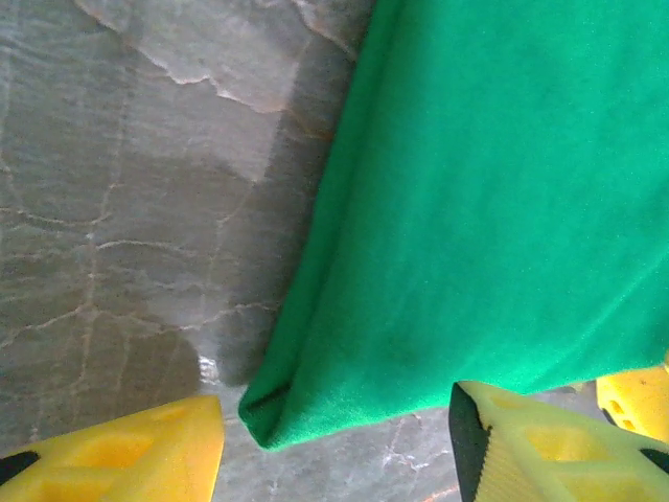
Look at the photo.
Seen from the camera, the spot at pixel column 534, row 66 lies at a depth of 0.104 m.
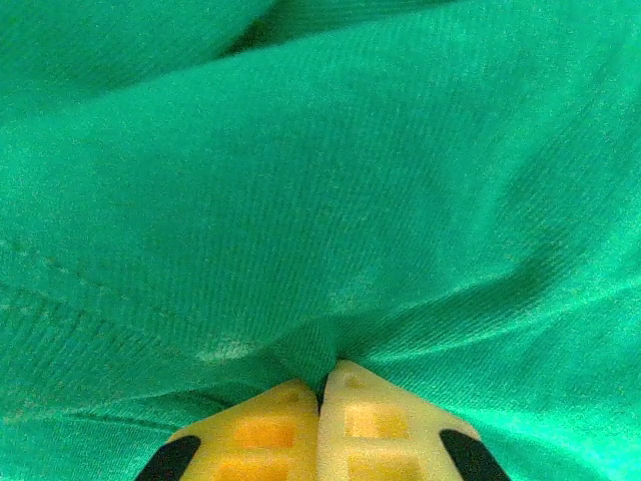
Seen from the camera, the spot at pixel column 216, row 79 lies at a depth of 0.064 m.
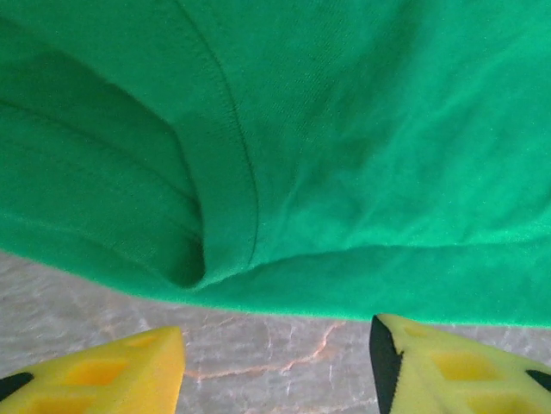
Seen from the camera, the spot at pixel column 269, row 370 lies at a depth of 0.164 m.
